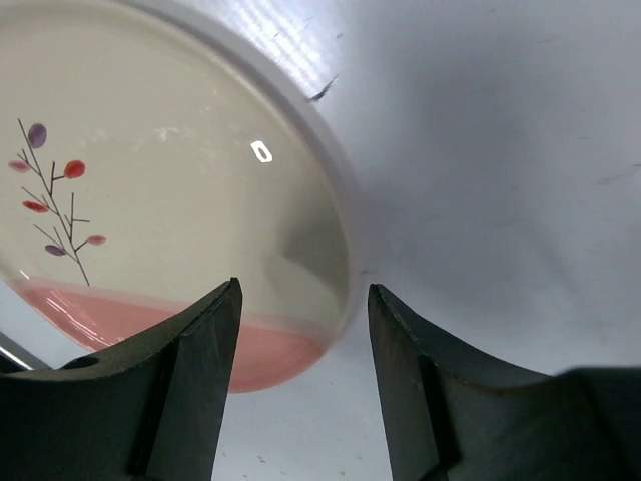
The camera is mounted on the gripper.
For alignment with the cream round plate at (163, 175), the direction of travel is left.
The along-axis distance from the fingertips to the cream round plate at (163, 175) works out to 2 inches.
